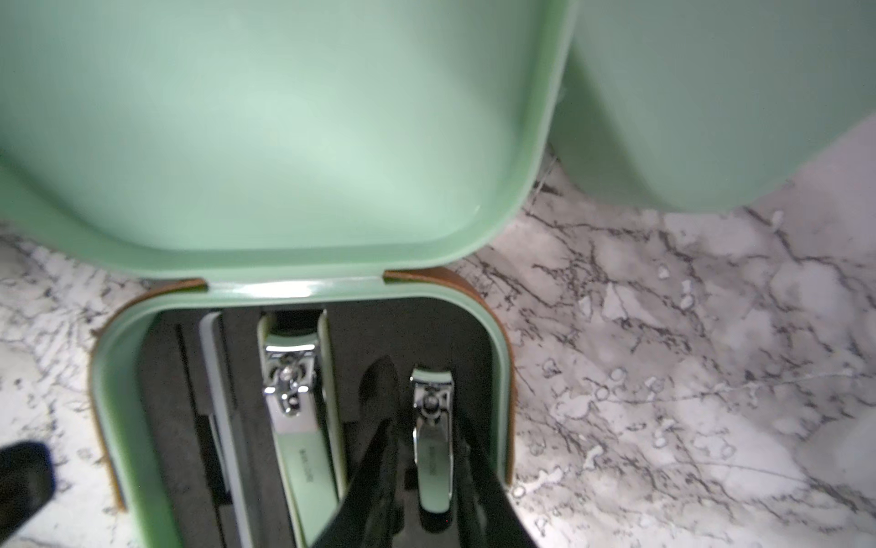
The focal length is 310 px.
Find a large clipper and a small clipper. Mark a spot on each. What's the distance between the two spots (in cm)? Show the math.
Large clipper: at (299, 427), depth ~ 8.8 cm
Small clipper: at (431, 455), depth ~ 9.7 cm
Gap in the image plane ~ 4.0 cm
Depth gap = 9.7 - 8.8 = 0.9 cm
Straight-line distance = sqrt(gap in the image plane**2 + depth gap**2) = sqrt(4.0**2 + 0.9**2) = 4.1 cm
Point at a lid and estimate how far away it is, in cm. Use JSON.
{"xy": [284, 119], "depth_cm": 5.3}
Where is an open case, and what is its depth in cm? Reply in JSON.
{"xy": [119, 379], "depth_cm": 8.0}
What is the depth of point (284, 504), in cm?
9.6
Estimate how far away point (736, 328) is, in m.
0.110
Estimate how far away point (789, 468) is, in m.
0.125
